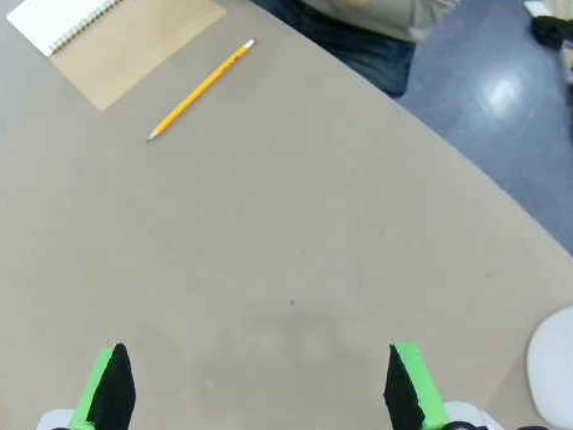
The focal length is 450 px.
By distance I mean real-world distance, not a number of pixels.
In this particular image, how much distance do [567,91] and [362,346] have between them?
1.720 metres

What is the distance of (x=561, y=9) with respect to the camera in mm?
1707

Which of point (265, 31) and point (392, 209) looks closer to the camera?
point (392, 209)

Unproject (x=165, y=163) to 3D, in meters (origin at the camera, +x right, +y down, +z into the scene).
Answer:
(-0.132, -0.057, 0.485)

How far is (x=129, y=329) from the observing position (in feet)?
1.404

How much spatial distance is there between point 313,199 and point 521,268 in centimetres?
24.5

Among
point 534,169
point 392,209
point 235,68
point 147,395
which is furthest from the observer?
point 534,169

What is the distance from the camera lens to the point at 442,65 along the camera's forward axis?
1592mm

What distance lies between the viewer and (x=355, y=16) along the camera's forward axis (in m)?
0.703

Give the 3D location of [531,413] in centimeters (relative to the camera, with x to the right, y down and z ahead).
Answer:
(26.6, 21.0, 40.8)

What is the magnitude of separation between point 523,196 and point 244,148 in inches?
50.81

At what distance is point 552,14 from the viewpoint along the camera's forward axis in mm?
1690

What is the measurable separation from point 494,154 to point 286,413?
1.367 meters

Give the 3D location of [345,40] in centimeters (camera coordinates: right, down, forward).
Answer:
(10.3, -30.1, 74.5)

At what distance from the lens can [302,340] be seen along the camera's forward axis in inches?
16.97

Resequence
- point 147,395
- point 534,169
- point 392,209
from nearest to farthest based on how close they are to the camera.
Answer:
point 147,395
point 392,209
point 534,169

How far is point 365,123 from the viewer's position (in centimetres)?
50.6

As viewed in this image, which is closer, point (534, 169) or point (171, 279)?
point (171, 279)

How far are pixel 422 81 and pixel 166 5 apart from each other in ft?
4.002

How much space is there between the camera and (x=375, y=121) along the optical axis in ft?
1.664

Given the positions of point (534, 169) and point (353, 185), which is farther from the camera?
point (534, 169)

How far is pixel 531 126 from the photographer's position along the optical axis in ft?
5.018

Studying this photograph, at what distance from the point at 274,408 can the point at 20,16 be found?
0.634 meters
